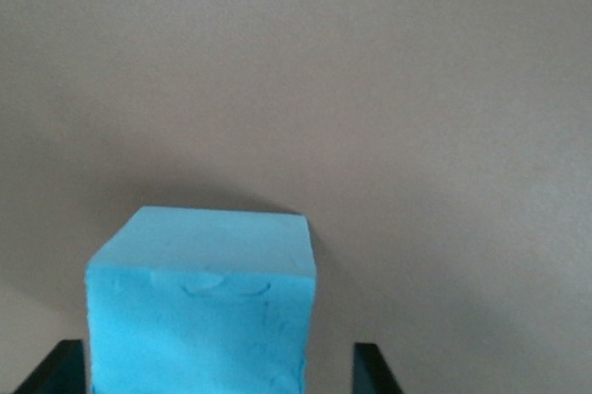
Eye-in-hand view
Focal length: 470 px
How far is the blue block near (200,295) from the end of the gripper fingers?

2.0 inches

